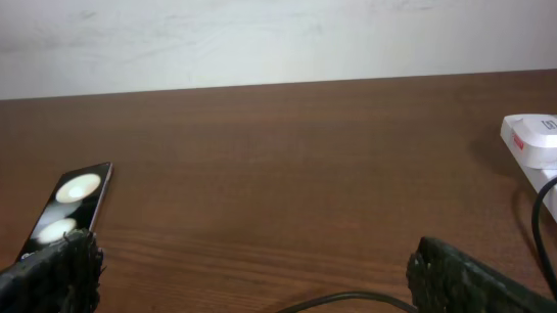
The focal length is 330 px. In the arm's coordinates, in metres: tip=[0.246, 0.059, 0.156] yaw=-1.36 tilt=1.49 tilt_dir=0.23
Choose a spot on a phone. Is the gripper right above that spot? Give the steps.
Phone: at (70, 212)
Where the gripper would land: below the picture
Gap right in the picture ≈ -0.255 m
Gap up in the picture ≈ 0.222 m
Picture right, in the arm's axes = (cos(yaw), sin(yaw)) = (cos(-1.36), sin(-1.36)) = (0.209, -0.978)
Picture up, in the arm's axes = (-sin(yaw), cos(yaw)) = (0.978, 0.209)
Move = gap right × picture right + gap up × picture up = -0.255 × (0.209, -0.978) + 0.222 × (0.978, 0.209) = (0.164, 0.296) m
New position = tip + move = (0.246, 0.059) + (0.164, 0.296) = (0.410, 0.355) m
Distance to move = √(0.164² + 0.296²) = 0.338 m
Lined up (within 0.02 m)? 0.338 ≥ 0.02, so no
